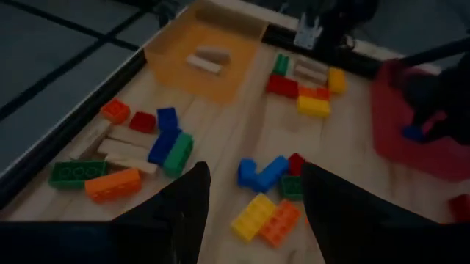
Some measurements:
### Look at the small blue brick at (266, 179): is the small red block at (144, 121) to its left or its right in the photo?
left

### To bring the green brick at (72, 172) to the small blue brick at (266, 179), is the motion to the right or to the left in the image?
right

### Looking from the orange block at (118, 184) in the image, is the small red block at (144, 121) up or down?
up

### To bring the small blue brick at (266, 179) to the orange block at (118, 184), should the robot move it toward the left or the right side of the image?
left

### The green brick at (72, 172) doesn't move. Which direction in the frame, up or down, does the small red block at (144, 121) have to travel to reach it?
down

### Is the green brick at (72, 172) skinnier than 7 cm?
yes

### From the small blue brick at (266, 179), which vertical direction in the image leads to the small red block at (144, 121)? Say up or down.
up

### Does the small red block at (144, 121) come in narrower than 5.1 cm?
yes

